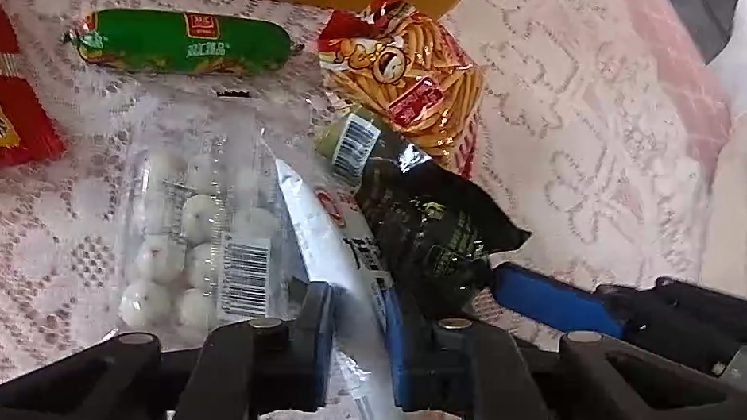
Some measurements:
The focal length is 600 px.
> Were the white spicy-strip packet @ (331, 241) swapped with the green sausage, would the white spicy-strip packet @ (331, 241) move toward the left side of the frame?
yes
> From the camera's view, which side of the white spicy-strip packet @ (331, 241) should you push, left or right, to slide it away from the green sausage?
left
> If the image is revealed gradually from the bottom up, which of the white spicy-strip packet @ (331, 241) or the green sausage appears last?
the green sausage
